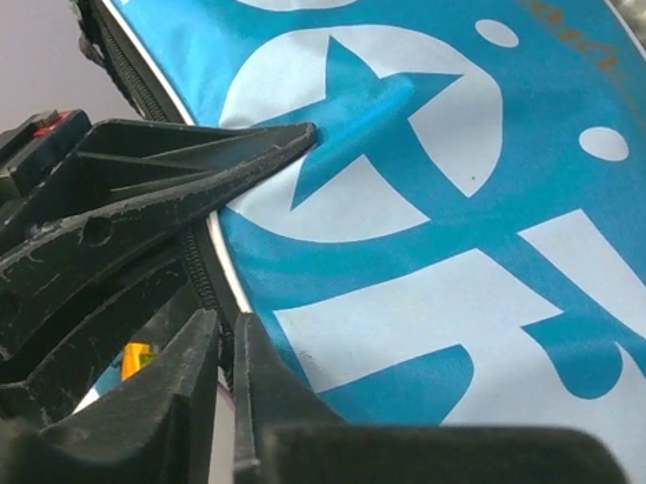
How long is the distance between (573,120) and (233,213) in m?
0.127

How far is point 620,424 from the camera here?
16.8cm

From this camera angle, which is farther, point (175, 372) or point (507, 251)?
point (507, 251)

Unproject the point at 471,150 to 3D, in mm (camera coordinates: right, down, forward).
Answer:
(49, -30, 208)

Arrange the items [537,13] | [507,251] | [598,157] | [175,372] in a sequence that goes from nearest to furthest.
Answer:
[175,372] < [507,251] < [598,157] < [537,13]

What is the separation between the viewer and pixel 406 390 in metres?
0.158

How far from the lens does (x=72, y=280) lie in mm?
158

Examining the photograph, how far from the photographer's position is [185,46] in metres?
0.218

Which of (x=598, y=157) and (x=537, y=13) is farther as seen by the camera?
(x=537, y=13)

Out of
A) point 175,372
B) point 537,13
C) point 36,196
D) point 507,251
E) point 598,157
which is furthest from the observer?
point 537,13

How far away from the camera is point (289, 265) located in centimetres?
17.7

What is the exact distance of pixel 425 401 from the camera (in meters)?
0.157

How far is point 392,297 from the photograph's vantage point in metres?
0.175

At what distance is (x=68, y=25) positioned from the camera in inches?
22.81

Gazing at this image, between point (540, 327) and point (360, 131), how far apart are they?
0.081 metres

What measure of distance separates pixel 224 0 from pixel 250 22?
1.5cm

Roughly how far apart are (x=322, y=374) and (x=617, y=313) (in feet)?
0.296

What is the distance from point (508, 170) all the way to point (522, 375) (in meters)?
0.073

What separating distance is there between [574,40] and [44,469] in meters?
0.274

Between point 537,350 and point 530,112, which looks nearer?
point 537,350

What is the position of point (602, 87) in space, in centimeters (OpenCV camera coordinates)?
(10.5, -5.9, 24.1)

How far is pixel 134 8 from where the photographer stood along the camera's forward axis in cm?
22.6

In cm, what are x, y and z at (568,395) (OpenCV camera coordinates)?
(6.4, 4.1, 16.7)
